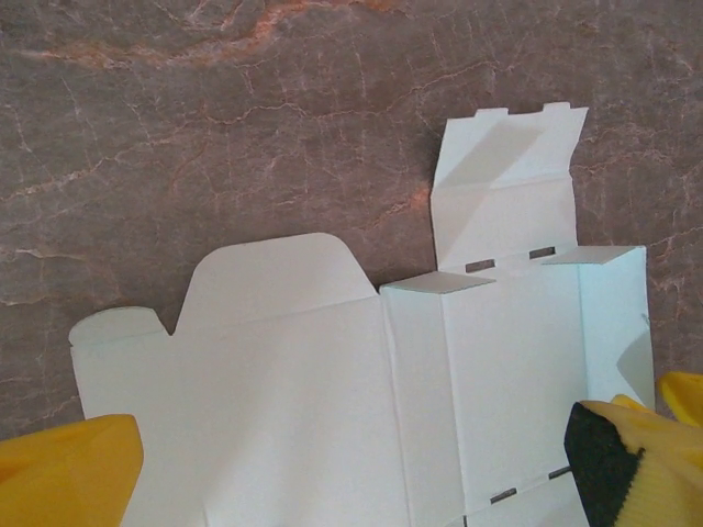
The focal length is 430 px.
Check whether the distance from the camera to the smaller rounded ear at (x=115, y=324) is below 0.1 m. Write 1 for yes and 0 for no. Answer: 0
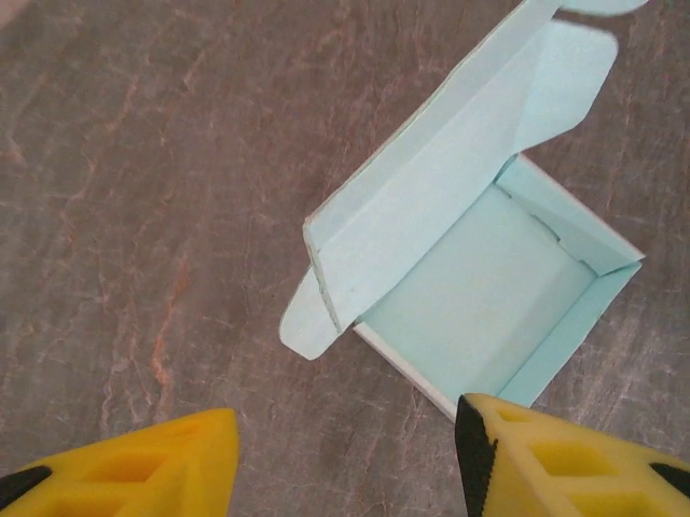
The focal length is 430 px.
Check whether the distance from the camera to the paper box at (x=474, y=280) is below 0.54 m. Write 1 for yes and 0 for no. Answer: 1
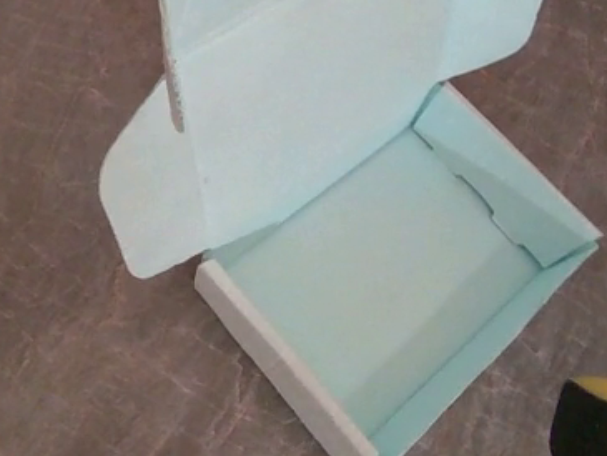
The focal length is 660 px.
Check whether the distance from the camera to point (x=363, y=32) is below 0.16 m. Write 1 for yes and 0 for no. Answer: 0
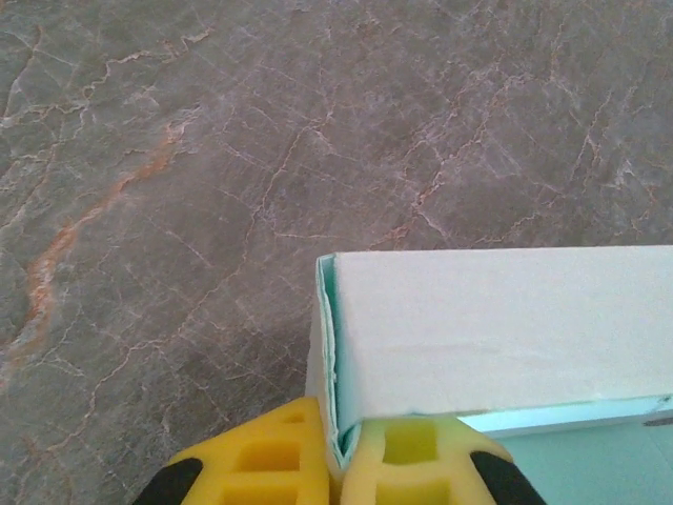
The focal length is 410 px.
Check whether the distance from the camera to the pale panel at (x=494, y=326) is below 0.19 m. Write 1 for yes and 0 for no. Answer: 1
